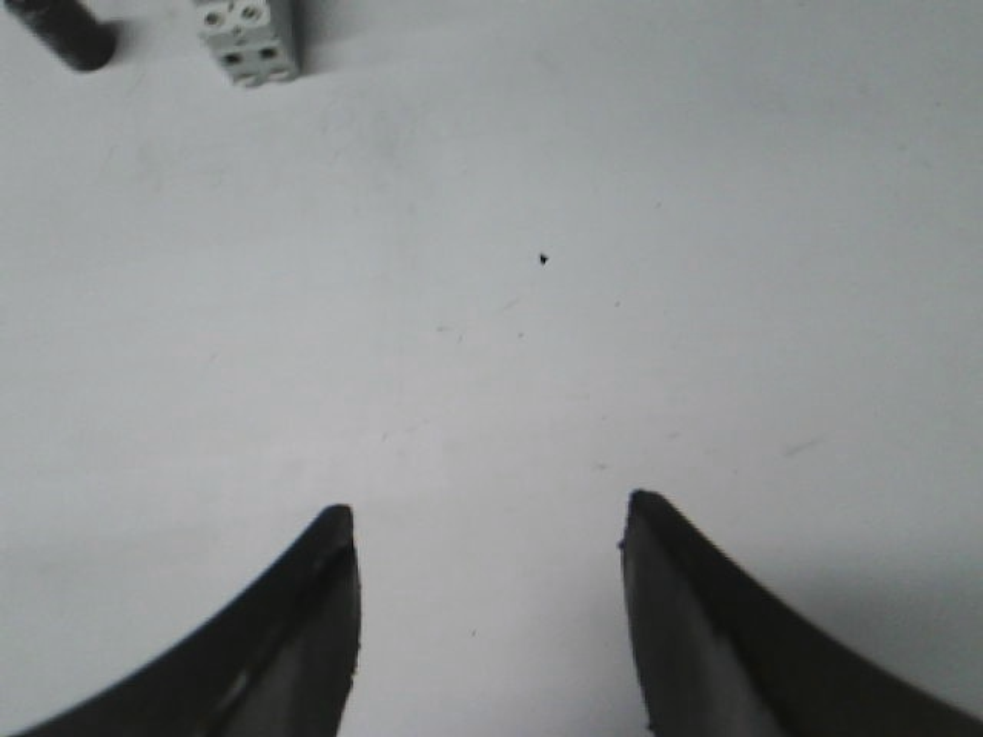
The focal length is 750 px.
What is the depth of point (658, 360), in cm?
33.7
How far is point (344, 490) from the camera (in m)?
0.33
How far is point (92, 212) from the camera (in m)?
0.38
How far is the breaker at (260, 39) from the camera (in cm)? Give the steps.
True size ~ 4.2 cm
Opposite edges: (207, 45), (293, 36)
Apparent size = sqrt((293 - 207)**2 + (45 - 36)**2) = 86 px
Distance = focal length * true size / apparent size = 750 * 4.2 / 86 = 36.6 cm
